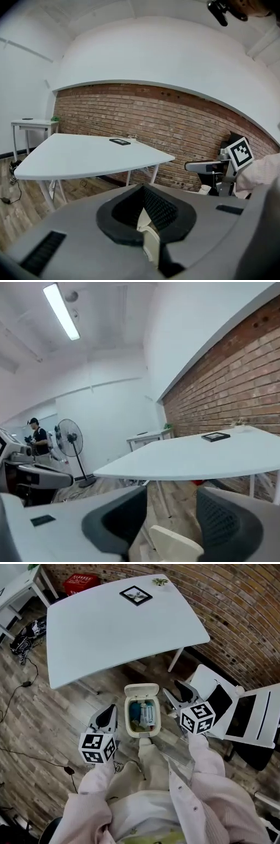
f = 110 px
The point at <174, 429> sits 2.2 m from the camera.
Looking through the camera, the point at <188, 493> is about 1.0 m away.
The camera sees the fan seen at <71, 443> at a depth of 2.2 m.
In terms of distance to the camera, between the point at <150, 397> and the point at <173, 422> the larger belongs to the point at <150, 397>.
The scene depth at the point at <194, 425> is 1.3 m.
